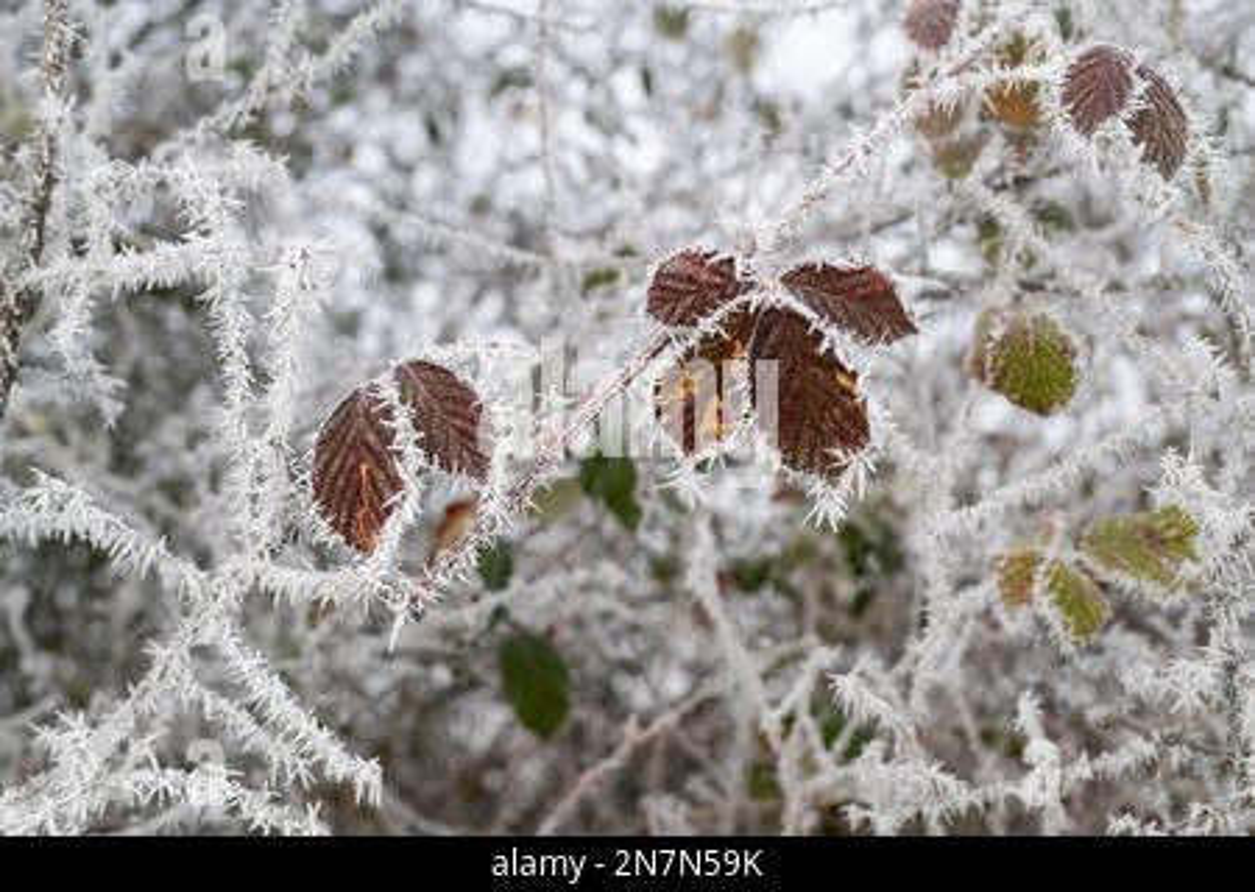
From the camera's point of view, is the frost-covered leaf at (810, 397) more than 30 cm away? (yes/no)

yes

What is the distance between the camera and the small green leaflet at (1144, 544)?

73.6 cm

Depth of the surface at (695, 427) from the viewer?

61.3 cm

